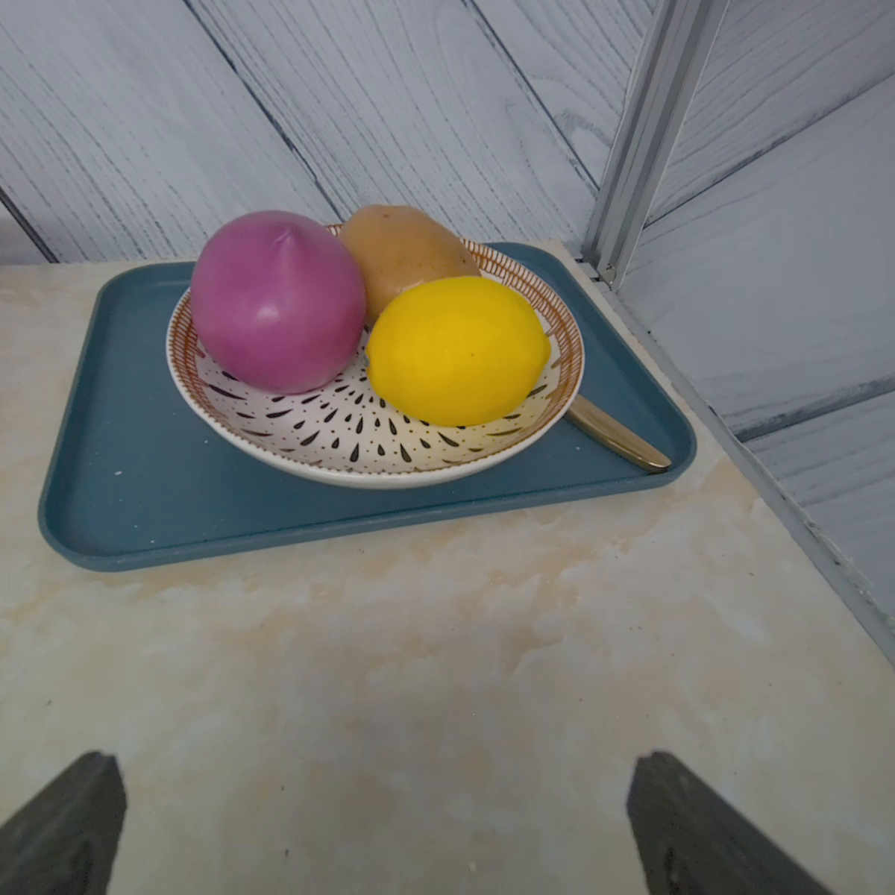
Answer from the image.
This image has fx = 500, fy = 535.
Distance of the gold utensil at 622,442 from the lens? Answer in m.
0.245 meters.
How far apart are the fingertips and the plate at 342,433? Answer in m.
0.149 meters.
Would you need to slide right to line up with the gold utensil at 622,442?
Yes.
